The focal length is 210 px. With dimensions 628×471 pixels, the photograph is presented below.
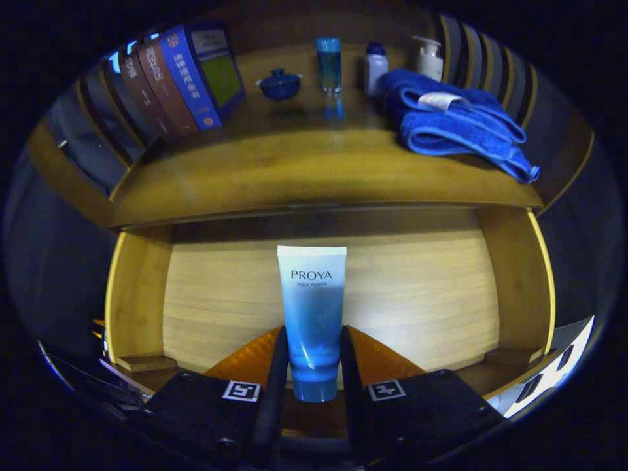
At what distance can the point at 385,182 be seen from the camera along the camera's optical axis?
0.559 ft

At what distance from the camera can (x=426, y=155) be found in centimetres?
18.6

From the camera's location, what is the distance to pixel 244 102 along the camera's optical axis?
29.9 cm

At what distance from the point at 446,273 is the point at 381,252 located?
3.92 inches

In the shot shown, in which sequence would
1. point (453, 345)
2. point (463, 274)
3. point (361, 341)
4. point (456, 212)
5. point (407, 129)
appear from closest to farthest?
1. point (361, 341)
2. point (407, 129)
3. point (453, 345)
4. point (463, 274)
5. point (456, 212)

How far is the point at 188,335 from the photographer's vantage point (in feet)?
0.78

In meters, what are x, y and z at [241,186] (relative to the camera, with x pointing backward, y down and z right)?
(-0.182, -0.051, -0.065)

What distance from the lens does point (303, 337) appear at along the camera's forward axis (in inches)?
4.55

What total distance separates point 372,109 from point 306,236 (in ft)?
0.76

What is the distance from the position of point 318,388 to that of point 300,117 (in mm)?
329

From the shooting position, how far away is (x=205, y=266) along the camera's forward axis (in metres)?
0.28

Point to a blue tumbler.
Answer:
(329, 63)

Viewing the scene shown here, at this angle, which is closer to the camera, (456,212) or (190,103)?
(190,103)

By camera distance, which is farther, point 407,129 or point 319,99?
point 319,99

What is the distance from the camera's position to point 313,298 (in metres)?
0.12

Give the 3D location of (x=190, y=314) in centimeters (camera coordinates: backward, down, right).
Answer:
(-24.9, 12.7, -17.8)

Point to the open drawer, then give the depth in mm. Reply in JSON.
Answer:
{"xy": [416, 288], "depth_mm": 241}

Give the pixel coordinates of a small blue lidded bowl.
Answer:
[279,84]

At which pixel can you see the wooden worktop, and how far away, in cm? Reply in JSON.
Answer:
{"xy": [298, 170], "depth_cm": 18.6}

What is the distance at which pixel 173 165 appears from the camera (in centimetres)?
22.1

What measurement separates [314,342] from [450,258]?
238 millimetres

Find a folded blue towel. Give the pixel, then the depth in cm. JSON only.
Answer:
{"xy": [455, 124], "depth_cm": 14.1}
